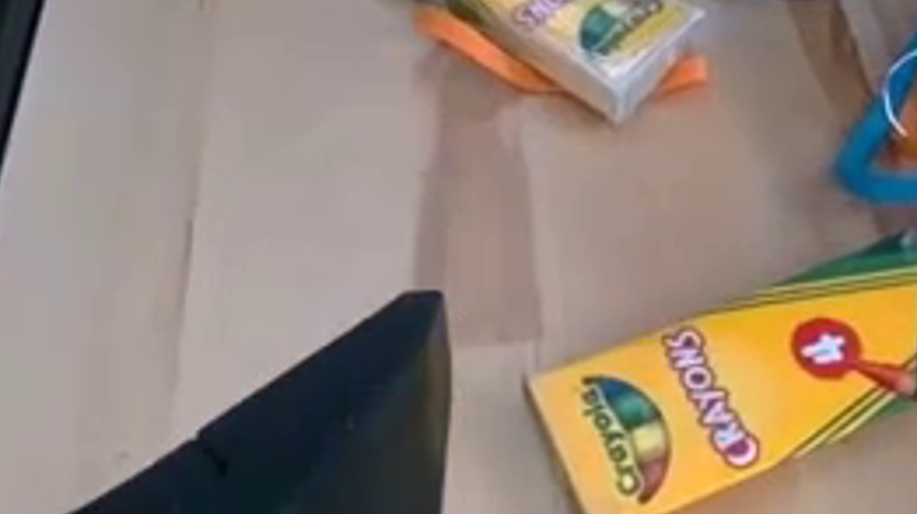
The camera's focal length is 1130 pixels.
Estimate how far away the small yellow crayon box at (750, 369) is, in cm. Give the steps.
Actual size ≈ 3.5 cm
Edges: (724, 308), (790, 459)
Size in the image = √((790 - 724)² + (459 - 308)²) = 165 px
Depth = focal length · actual size / size in the image = 1130 · 3.5 / 165 = 24.0 cm
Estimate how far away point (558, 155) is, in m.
0.292
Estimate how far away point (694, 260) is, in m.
0.272
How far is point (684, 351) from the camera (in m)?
0.242
